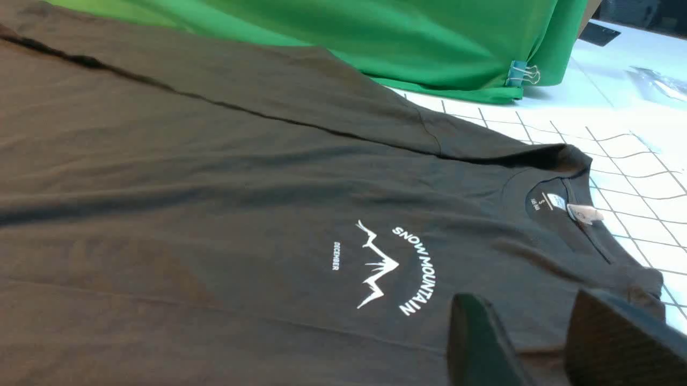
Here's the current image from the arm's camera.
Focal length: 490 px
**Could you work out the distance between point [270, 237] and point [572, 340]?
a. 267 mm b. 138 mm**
a. 267 mm

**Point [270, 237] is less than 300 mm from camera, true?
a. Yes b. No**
b. No

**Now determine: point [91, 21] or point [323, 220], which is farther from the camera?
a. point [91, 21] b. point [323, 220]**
a. point [91, 21]

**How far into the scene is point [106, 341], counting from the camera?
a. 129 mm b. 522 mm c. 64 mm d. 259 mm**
d. 259 mm

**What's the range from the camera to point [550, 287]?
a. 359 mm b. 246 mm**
a. 359 mm

